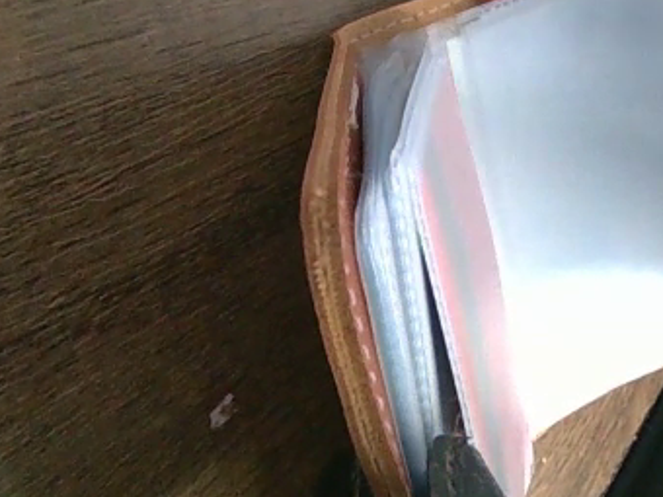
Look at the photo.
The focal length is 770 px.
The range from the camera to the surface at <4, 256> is 0.09 m.
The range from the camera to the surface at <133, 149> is 0.10 m.
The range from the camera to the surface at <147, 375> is 0.10 m.
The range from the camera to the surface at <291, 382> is 0.12 m.
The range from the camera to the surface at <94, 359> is 0.10 m.
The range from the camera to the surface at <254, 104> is 0.11 m.
